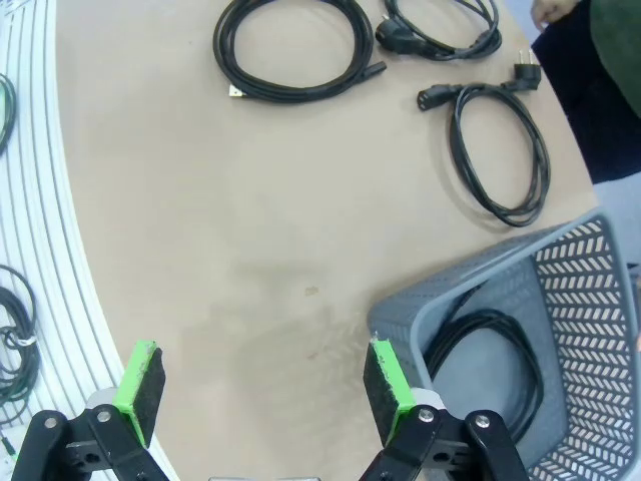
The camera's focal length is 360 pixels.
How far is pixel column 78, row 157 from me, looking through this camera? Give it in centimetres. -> 29.4 centimetres
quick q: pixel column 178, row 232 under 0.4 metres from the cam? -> Yes
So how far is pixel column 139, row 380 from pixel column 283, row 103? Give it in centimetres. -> 30.0 centimetres
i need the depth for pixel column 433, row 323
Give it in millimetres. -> 334 millimetres
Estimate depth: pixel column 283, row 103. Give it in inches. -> 13.1 inches
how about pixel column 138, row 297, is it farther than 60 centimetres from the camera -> No
